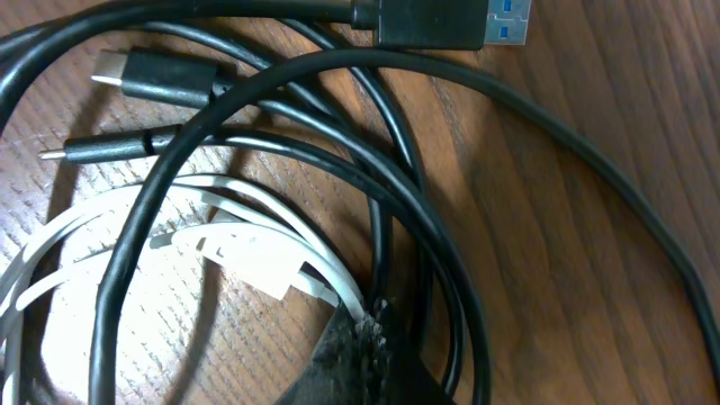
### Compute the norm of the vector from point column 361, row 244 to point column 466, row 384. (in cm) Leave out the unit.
5.6

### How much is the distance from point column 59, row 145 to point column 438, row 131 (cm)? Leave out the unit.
9.6

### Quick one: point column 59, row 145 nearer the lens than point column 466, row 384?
Yes.

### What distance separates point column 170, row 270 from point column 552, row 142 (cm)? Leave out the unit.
11.1

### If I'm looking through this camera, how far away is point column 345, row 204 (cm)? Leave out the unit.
9.9

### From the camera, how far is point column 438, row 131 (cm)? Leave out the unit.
9.8

